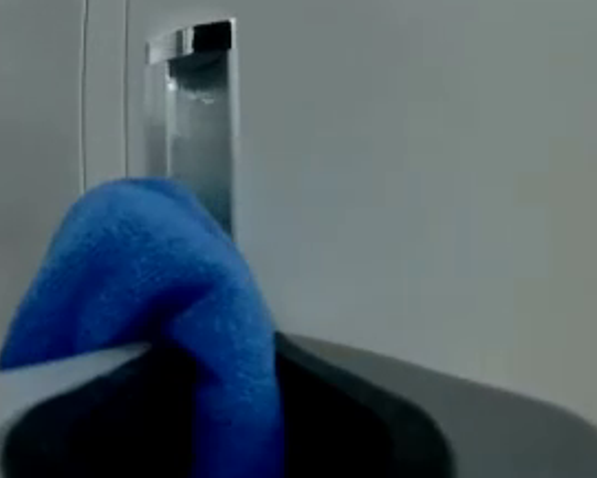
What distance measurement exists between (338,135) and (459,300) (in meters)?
0.058

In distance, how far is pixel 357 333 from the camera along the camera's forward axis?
4.19 inches

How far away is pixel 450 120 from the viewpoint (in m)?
0.082

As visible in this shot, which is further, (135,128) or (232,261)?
(135,128)

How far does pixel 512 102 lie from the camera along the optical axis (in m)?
0.076

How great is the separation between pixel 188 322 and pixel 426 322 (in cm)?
6.7

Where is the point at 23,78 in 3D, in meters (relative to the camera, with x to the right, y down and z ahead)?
(-0.168, -0.094, 0.144)

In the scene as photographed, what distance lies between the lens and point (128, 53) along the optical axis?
0.111m

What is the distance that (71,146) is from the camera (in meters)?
0.137

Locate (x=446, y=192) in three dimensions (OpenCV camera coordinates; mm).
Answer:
(40, -11, 88)

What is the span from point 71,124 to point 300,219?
12.6cm

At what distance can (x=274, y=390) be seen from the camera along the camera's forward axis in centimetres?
9.5

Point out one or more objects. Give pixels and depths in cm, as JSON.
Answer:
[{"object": "cloth", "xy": [155, 269], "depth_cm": 8.2}, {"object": "handle", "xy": [190, 102], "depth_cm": 10.7}]

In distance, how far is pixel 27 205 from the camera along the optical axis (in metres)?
0.165

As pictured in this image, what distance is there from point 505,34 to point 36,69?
221 mm

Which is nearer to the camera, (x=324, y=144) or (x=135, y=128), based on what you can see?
(x=324, y=144)

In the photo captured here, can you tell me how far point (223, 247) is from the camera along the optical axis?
0.092 m
